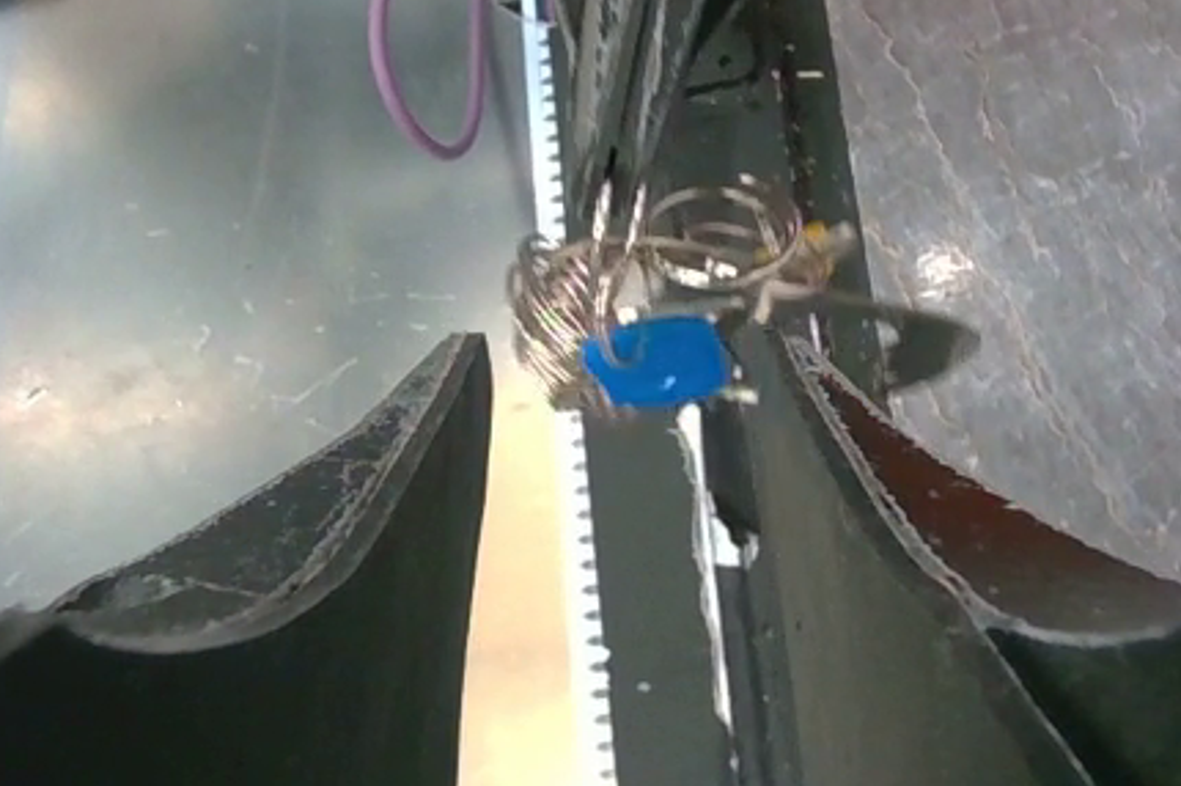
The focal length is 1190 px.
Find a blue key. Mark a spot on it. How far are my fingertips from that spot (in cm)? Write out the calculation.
Where the fingertips would meet: pixel (621, 363), depth ≈ 14.9 cm
Blue key: pixel (663, 369), depth ≈ 18.3 cm
Ahead = object depth - fingertip depth = 18.3 - 14.9 = 3.4 cm
Right of the fingertips ≈ 0.6 cm
Down from the fingertips ≈ 0.5 cm
Total distance = √(ahead² + right² + down²) = √(3.4² + 0.6² + 0.5²) = 3.5 cm
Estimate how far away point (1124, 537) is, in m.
0.49
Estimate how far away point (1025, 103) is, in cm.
55.0
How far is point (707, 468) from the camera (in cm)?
53.0
